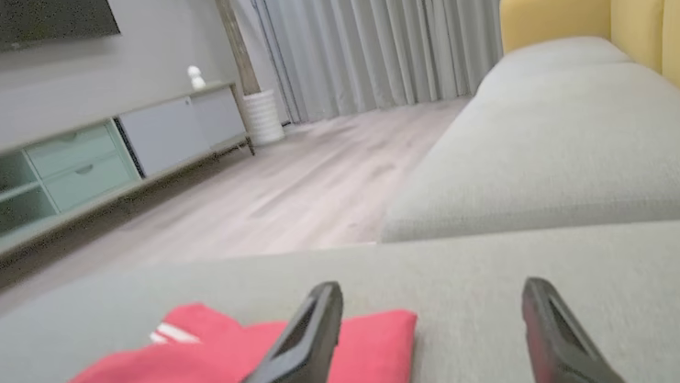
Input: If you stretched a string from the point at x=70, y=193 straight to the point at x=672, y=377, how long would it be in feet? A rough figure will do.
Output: 8
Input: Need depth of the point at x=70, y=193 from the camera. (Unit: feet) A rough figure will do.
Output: 7
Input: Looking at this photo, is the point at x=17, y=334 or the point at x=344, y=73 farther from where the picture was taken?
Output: point at x=344, y=73
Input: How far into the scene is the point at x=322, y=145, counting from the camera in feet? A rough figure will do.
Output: 10
